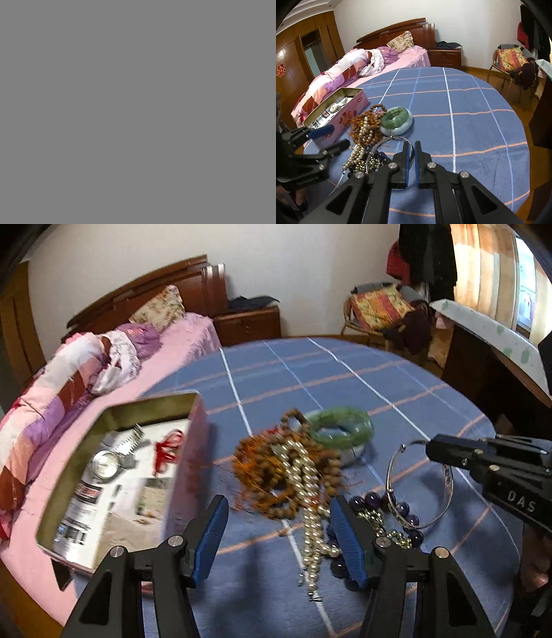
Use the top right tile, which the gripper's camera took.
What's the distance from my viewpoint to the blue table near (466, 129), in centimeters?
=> 17.2 cm
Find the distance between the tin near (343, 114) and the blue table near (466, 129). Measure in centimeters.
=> 27.1 cm
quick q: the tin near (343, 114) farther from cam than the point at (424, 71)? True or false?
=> false
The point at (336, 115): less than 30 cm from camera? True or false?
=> true
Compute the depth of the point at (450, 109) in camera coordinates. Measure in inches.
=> 8.6 in
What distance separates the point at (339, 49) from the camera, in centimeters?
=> 221.2 cm
